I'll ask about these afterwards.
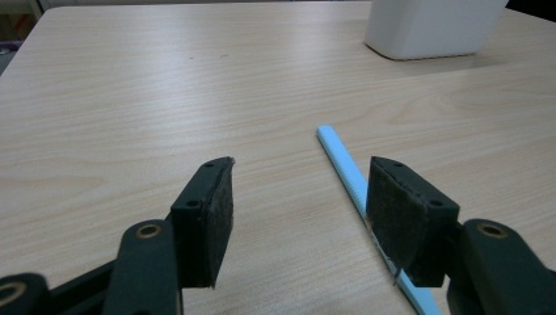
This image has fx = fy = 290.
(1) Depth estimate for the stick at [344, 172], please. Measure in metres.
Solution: I'd say 0.167 m.
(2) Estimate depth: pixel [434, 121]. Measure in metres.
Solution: 0.231 m from the camera.
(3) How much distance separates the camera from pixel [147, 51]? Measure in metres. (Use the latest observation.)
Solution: Close to 0.276 m.
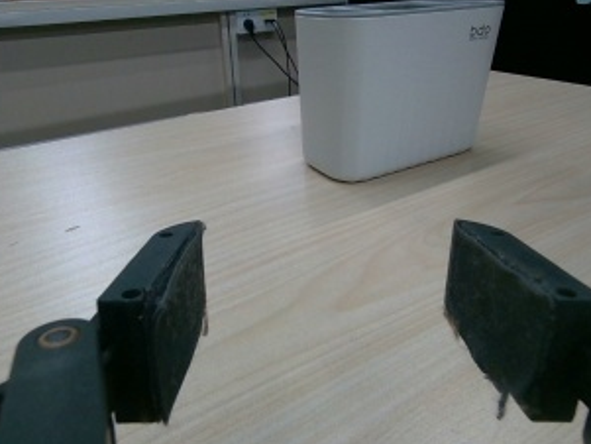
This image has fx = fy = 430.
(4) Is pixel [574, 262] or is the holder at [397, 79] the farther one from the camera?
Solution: That would be the holder at [397, 79].
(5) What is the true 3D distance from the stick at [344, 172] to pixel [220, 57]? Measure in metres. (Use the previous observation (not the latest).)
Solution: Somewhere around 0.184 m.
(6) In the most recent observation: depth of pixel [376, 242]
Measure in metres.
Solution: Estimated at 0.240 m.
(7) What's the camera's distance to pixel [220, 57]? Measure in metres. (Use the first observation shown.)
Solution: I'd say 0.282 m.
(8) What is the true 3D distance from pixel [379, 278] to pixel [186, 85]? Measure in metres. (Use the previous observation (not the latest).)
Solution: roughly 0.197 m
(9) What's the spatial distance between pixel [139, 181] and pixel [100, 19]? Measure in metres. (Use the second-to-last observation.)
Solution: About 0.281 m, straight-line.
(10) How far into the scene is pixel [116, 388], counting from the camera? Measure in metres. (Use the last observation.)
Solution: The depth is 0.068 m.
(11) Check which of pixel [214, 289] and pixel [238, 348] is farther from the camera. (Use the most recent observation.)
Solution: Pixel [214, 289] is more distant.
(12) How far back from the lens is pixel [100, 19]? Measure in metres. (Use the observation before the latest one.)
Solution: Pixel [100, 19] sits about 0.330 m away.
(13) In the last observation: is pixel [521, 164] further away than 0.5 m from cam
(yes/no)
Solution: no
